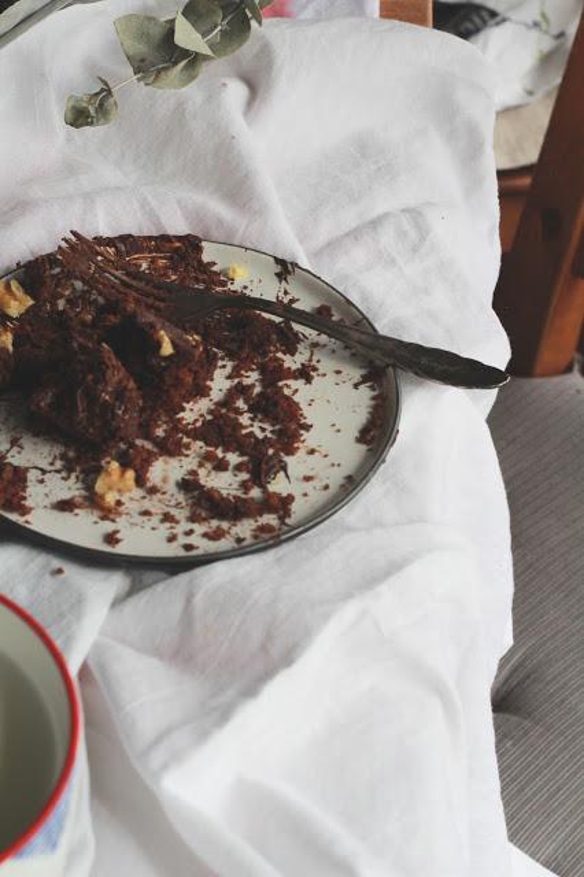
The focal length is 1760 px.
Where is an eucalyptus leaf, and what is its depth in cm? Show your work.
Position in the image: (147, 44)
Endpoints: (125, 15), (165, 66)
Size in the image = √((165 - 125)² + (66 - 15)²) = 65 px
True size ≈ 3.5 cm
Depth = focal length · true size / size in the image = 1760 · 3.5 / 65 = 94.8 cm
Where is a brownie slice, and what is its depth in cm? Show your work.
Position in the image: (89, 398)
Endpoints: (41, 383), (139, 414)
Size in the image = √((139 - 41)² + (414 - 383)²) = 103 px
True size ≈ 4.7 cm
Depth = focal length · true size / size in the image = 1760 · 4.7 / 103 = 80.3 cm
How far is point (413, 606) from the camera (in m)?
0.79
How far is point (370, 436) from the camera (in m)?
0.86
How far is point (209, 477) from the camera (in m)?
0.83
